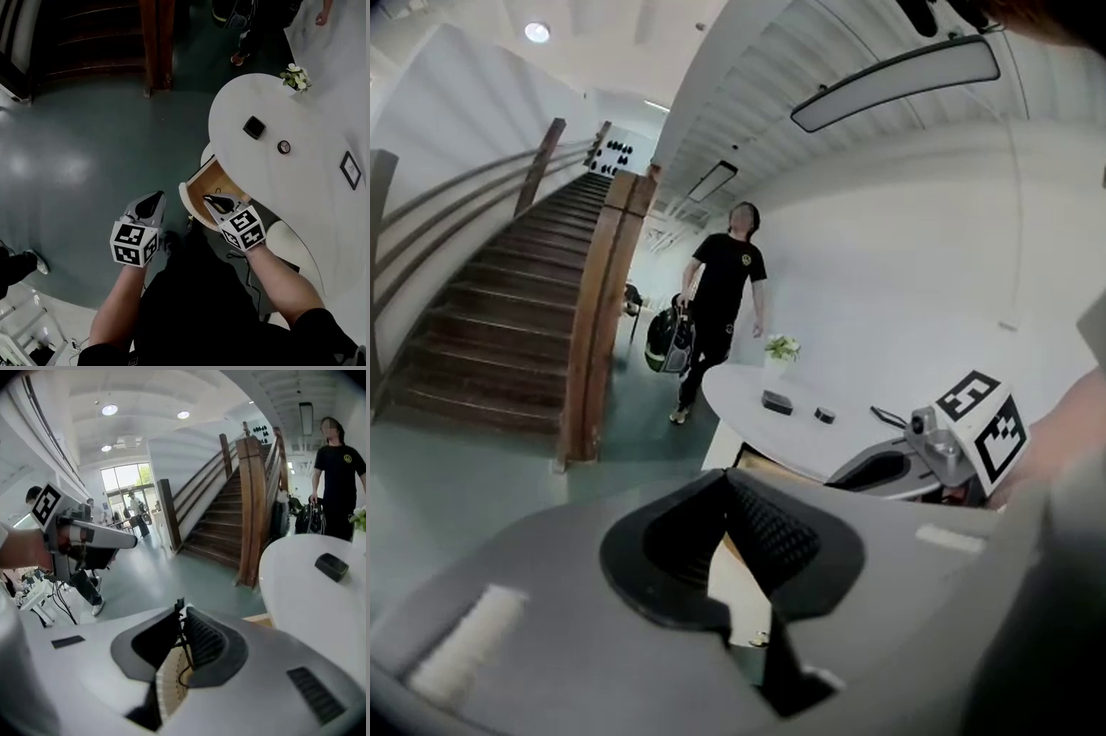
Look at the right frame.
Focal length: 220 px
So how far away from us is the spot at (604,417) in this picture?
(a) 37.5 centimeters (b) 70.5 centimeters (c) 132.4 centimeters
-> (c) 132.4 centimeters
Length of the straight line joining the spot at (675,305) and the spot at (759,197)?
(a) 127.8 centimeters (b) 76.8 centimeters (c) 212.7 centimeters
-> (c) 212.7 centimeters
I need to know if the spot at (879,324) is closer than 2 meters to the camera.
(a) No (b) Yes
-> (b) Yes
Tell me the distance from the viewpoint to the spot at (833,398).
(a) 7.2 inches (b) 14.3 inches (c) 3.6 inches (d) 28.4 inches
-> (d) 28.4 inches
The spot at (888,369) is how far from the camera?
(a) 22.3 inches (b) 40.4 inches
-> (b) 40.4 inches
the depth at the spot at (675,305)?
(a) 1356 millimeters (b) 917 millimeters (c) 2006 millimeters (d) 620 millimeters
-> (a) 1356 millimeters
